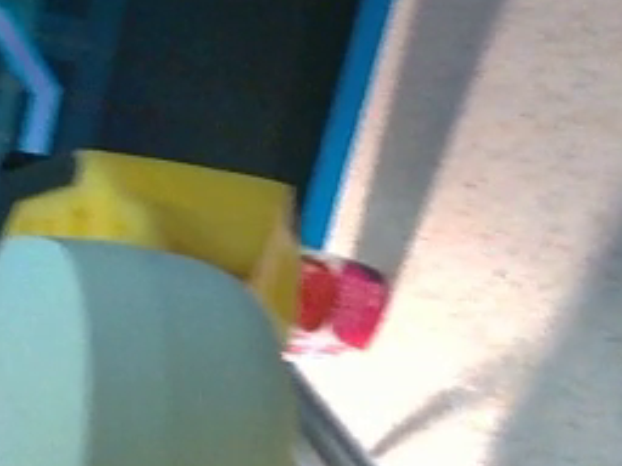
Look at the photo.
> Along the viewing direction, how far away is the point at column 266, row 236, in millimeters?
About 138 mm from the camera.
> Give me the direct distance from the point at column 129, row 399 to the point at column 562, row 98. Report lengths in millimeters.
I'd say 414 mm.
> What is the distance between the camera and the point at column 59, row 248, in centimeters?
9.6 cm from the camera.
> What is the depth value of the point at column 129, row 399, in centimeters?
About 8.5 cm from the camera.
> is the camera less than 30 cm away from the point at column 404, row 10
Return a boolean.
False
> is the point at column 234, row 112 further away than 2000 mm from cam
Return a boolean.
False
